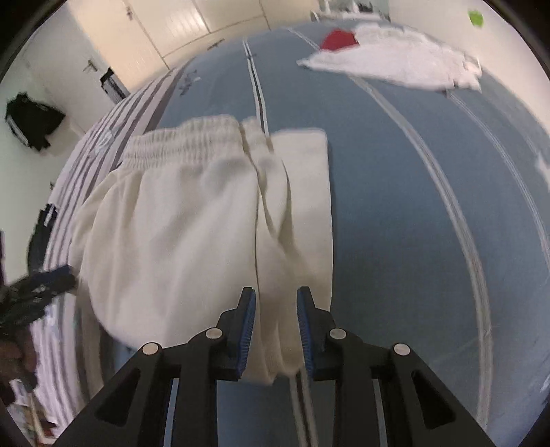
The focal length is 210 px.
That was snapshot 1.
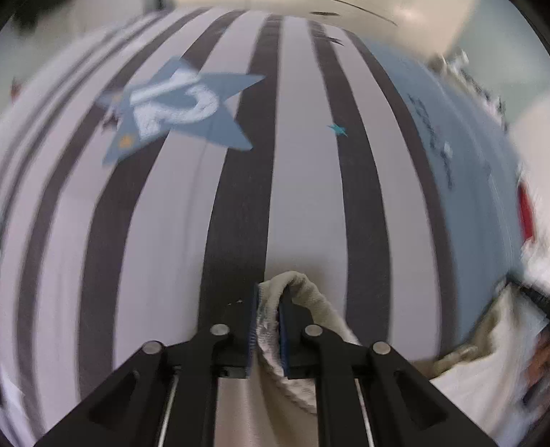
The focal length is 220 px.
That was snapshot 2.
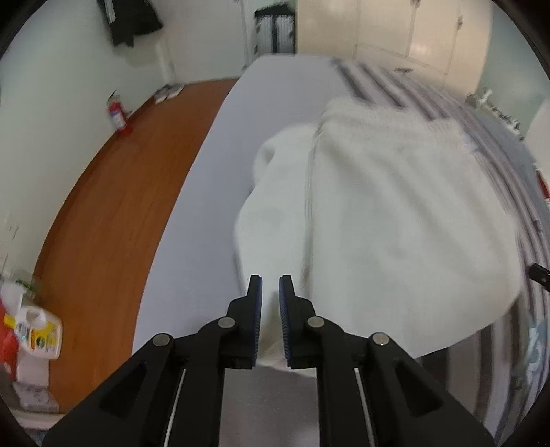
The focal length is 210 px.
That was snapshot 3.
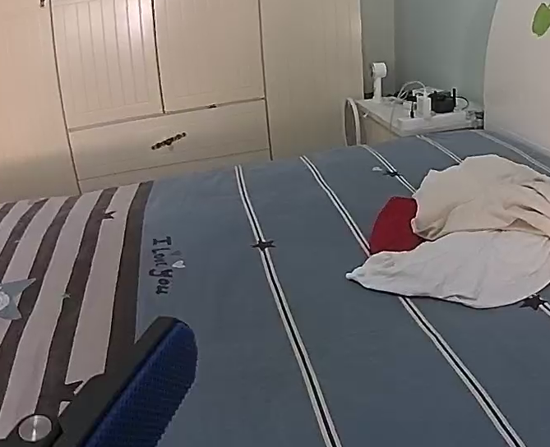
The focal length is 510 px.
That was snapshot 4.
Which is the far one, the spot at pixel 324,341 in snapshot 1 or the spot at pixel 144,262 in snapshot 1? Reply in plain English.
Of the spot at pixel 324,341 in snapshot 1 and the spot at pixel 144,262 in snapshot 1, the one farther from the camera is the spot at pixel 144,262 in snapshot 1.
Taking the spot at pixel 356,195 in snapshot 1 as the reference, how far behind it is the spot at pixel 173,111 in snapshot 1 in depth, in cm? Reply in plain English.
Relative to the spot at pixel 356,195 in snapshot 1, the spot at pixel 173,111 in snapshot 1 is further back by 15.7 cm.
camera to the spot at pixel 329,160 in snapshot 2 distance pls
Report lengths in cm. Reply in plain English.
The z-distance from the camera to the spot at pixel 329,160 in snapshot 2 is 19.0 cm.
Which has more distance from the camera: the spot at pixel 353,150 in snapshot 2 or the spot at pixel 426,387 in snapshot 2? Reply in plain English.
Comparing the spot at pixel 426,387 in snapshot 2 with the spot at pixel 353,150 in snapshot 2, the object at greater depth is the spot at pixel 353,150 in snapshot 2.
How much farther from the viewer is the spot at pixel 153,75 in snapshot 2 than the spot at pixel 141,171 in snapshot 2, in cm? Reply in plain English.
With the spot at pixel 141,171 in snapshot 2 set to zero depth, the spot at pixel 153,75 in snapshot 2 sits at 4.9 cm.
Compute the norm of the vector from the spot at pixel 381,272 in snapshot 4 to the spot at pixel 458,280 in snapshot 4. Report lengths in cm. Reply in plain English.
A straight line from the spot at pixel 381,272 in snapshot 4 to the spot at pixel 458,280 in snapshot 4 would be 11.7 cm long.
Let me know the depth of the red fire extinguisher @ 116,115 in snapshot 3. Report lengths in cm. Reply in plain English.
The picture puts the red fire extinguisher @ 116,115 in snapshot 3 at a depth of 103.9 cm.
